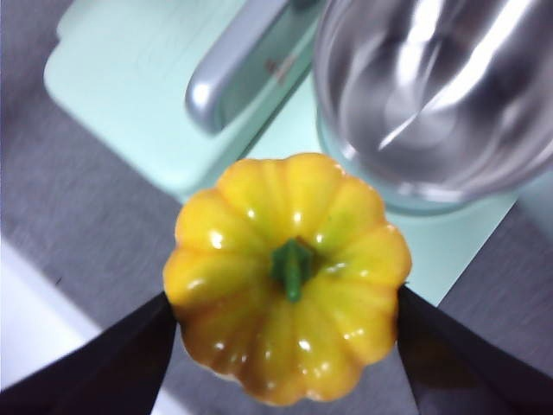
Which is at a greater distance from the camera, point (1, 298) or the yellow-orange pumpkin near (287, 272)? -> Point (1, 298).
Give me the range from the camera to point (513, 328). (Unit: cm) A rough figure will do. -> 32 centimeters.
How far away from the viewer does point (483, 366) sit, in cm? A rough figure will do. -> 8 centimeters.
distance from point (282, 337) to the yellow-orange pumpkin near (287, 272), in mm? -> 16 millimeters.
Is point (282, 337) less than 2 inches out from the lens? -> No.
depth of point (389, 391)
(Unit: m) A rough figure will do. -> 0.32 meters.
